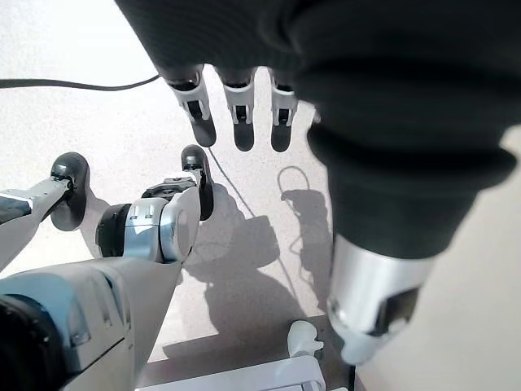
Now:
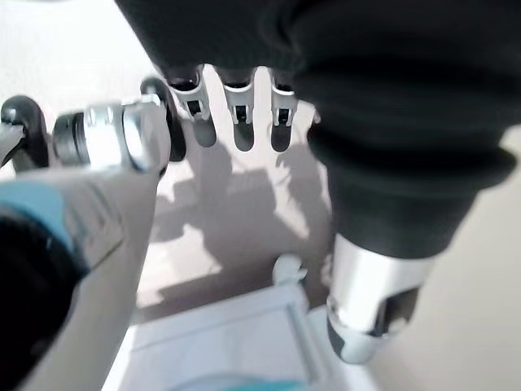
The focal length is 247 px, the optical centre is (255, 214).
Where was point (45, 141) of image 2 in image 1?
[85, 193]
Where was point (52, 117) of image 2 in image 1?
[99, 174]
